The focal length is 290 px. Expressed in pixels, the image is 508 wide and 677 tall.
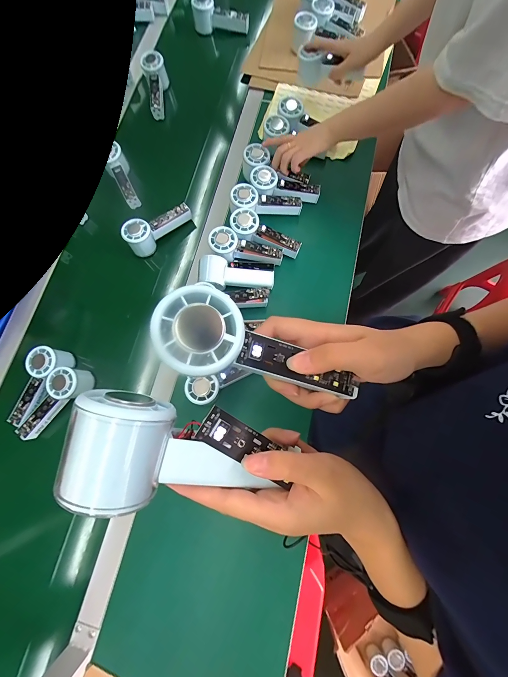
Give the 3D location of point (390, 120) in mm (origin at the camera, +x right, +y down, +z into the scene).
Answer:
(217, -347, 457)

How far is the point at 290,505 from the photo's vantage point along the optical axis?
184 millimetres

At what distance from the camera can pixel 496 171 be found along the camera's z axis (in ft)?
1.495

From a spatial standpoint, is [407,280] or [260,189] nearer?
[260,189]

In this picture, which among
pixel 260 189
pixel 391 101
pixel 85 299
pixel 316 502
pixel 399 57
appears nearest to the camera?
pixel 316 502

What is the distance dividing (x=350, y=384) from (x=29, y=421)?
568 mm

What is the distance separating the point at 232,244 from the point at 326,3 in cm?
66.0

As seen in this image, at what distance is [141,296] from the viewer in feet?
2.492

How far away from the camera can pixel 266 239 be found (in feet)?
1.858

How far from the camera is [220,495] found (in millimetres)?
188

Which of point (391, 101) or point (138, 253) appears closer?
point (391, 101)

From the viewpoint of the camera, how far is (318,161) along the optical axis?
0.636 m

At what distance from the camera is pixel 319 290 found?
605 millimetres

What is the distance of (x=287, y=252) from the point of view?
574mm

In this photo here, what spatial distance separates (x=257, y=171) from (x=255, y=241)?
0.143m

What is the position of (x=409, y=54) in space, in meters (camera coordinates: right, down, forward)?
(0.573, -1.048, 1.060)

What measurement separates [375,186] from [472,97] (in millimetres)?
740

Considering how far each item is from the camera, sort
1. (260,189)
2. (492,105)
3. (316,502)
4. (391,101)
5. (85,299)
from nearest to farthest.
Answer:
(316,502) < (492,105) < (391,101) < (260,189) < (85,299)

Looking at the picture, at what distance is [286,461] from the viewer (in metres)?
0.183

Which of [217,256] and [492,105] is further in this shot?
[217,256]

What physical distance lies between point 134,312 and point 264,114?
0.590m

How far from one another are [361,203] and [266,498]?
648mm

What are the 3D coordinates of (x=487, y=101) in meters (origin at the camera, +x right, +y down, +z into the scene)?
(0.269, -0.272, 0.330)
